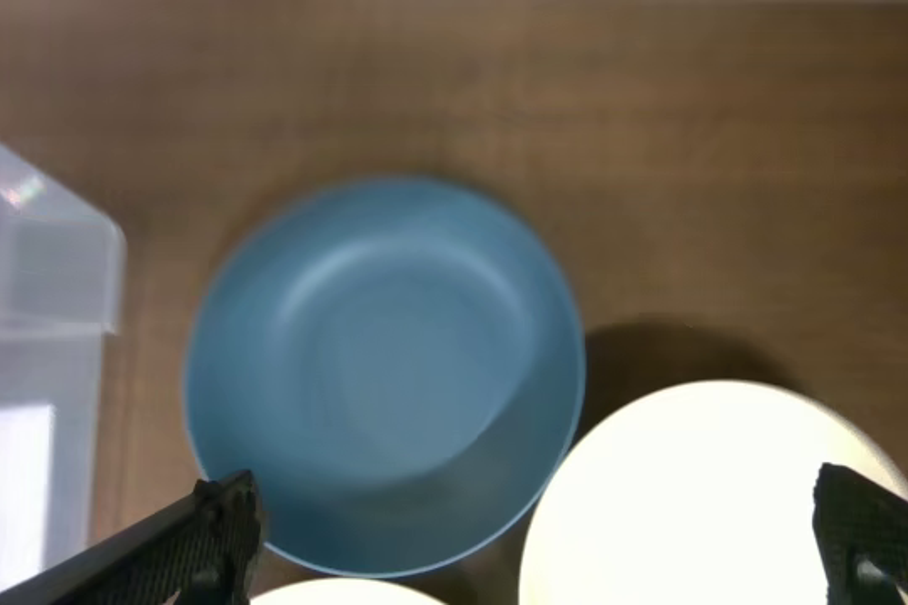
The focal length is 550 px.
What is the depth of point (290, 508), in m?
0.276
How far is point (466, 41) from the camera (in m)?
0.364
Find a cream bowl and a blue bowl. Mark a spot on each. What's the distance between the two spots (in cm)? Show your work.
Cream bowl: at (717, 488), depth ≈ 30.2 cm
Blue bowl: at (384, 363), depth ≈ 31.7 cm
Difference across the image ≈ 20.0 cm
Depth difference = 31.7 - 30.2 = 1.5 cm
Total distance = sqrt(difference across the image^2 + depth difference^2) = sqrt(20.0^2 + 1.5^2) = 20.1 cm
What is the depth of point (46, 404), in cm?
31.2
